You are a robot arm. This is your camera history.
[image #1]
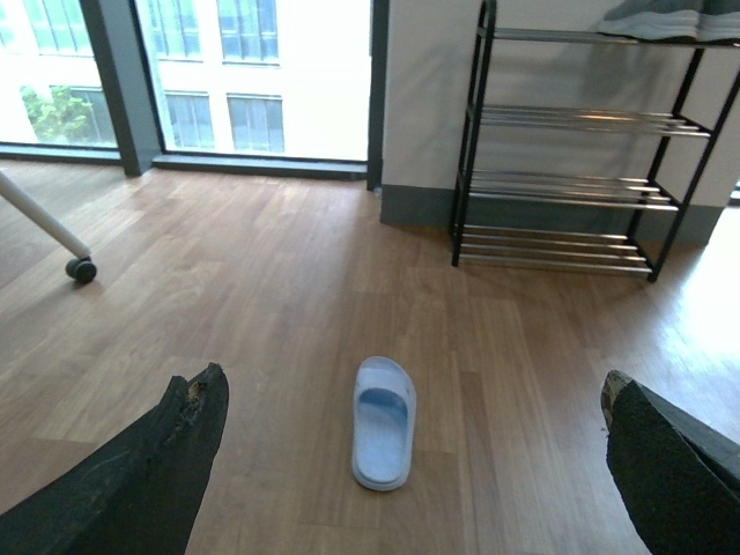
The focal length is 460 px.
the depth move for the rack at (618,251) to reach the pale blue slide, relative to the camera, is closer
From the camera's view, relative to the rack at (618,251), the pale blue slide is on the left.
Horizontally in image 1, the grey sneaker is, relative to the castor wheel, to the right.
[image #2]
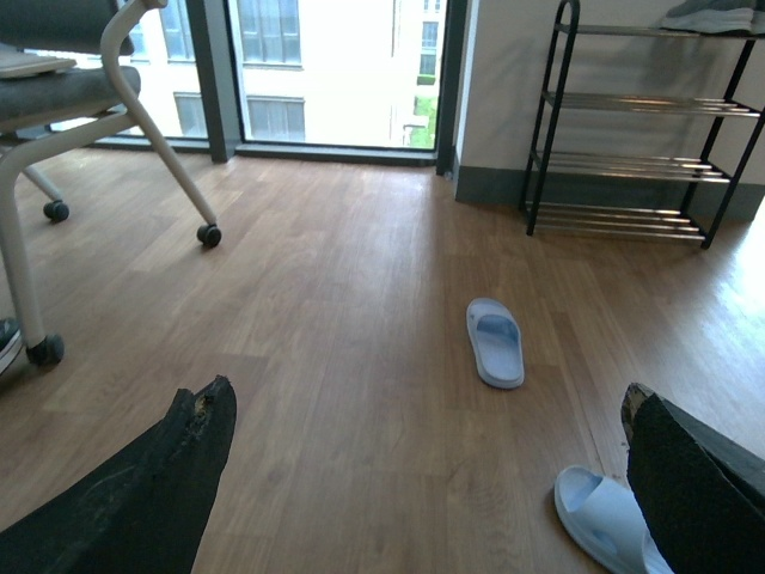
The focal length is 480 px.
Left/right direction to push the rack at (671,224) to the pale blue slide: left.
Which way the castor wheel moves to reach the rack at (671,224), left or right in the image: right.
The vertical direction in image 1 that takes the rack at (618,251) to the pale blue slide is down.
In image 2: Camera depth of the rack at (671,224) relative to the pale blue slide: farther.
